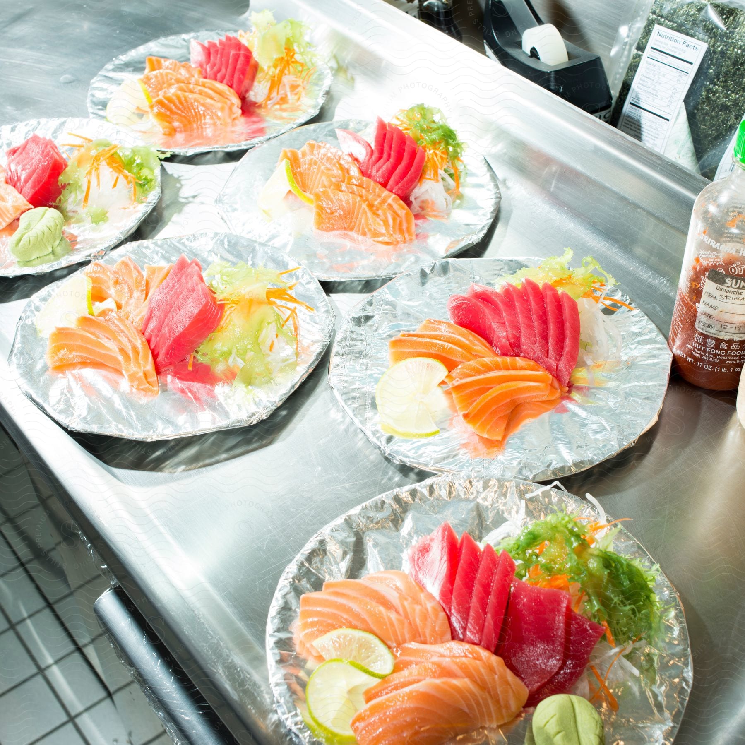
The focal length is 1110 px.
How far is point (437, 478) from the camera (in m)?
0.741
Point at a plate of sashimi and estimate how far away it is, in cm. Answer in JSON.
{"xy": [501, 368], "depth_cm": 79.3}
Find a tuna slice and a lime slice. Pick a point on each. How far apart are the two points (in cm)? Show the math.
Tuna slice: at (179, 315), depth ≈ 82.4 cm
Lime slice: at (357, 650), depth ≈ 64.5 cm
Difference across the image ≈ 24.5 cm
Depth difference = 82.4 - 64.5 = 17.9 cm
Distance = √(difference across the image² + depth difference²) = √(24.5² + 17.9²) = 30.3 cm
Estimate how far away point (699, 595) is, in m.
0.699
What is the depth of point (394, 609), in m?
0.658
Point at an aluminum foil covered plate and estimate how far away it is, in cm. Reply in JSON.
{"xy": [537, 440], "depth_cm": 77.0}
